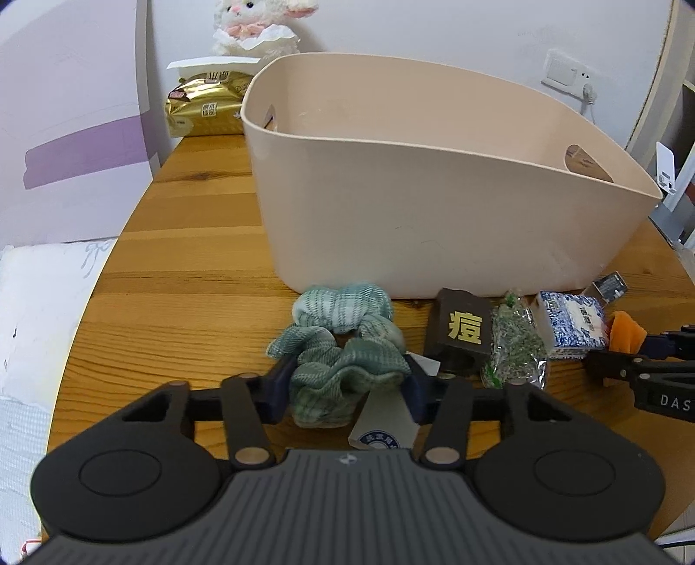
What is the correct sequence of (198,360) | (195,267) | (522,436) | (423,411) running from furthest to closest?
(195,267) > (198,360) > (423,411) > (522,436)

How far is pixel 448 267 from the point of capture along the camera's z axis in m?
0.179

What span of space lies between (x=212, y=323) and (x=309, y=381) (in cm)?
10.1

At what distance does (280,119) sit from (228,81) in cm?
17.7

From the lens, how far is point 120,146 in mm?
444

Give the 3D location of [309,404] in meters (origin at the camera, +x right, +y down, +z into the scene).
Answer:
(-0.016, 0.050, 0.126)

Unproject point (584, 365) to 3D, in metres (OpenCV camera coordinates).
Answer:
(0.175, 0.061, 0.189)

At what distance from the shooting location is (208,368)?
0.577 ft

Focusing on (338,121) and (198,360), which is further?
(338,121)

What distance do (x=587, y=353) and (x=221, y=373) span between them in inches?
9.65

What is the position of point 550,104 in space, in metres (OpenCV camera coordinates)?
(0.216, -0.192, 0.258)

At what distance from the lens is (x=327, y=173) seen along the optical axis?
0.414 ft

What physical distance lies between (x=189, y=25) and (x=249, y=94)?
1.600 feet

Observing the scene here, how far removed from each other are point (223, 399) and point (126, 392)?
0.129 metres

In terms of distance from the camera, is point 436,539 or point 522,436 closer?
point 436,539

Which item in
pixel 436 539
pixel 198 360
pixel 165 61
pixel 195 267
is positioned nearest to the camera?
pixel 436 539

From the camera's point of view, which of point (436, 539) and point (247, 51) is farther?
point (247, 51)

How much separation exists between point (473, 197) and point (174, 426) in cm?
14.3

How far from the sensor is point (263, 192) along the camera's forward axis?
0.482 ft

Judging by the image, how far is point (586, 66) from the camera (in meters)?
0.462

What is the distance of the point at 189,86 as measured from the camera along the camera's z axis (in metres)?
0.329

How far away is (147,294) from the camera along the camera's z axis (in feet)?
0.671

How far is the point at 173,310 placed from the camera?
19.9 centimetres
